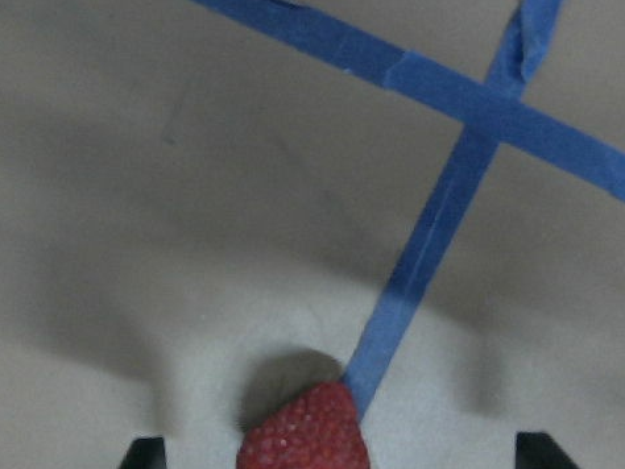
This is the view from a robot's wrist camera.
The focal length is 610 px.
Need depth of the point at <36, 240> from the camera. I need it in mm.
Approx. 147 millimetres
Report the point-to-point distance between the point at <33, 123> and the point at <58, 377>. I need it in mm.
Approx. 64 millimetres
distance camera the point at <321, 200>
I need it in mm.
Approx. 150 millimetres
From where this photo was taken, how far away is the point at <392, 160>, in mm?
Approx. 150 millimetres
